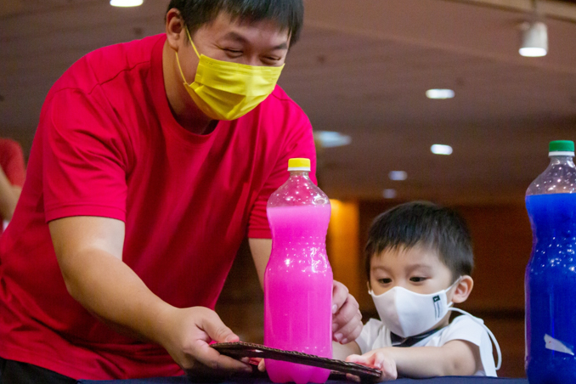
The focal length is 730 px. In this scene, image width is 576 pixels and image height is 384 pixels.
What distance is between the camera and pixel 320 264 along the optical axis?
1145mm

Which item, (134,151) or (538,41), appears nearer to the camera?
(134,151)

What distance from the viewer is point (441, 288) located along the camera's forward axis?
178cm

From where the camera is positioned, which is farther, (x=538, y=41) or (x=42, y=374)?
(x=538, y=41)

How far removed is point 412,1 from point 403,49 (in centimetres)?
147

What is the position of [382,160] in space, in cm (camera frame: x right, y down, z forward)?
(172, -58, 1323)

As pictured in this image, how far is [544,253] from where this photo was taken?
101 centimetres

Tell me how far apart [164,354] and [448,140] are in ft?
33.2

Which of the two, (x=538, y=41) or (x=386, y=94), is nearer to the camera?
(x=538, y=41)

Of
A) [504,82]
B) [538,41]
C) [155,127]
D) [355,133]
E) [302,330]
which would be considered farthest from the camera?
[355,133]

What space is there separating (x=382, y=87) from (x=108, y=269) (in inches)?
278

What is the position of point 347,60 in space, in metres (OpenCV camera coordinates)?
(0.56, -1.23, 6.85)

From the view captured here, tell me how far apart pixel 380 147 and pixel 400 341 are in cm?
1013

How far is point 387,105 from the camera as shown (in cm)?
884

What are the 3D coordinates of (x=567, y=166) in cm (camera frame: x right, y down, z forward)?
(43, -4, 111)

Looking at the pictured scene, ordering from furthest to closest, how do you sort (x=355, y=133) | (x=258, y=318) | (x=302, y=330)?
(x=258, y=318) → (x=355, y=133) → (x=302, y=330)

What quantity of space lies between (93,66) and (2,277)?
47 centimetres

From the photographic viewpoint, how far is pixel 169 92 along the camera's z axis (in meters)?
1.38

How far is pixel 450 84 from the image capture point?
7.81 m

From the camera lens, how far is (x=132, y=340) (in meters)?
1.39

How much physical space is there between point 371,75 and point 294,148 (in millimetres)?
6072

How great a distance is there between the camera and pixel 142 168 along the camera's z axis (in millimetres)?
1318

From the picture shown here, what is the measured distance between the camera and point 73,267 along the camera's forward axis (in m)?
1.13
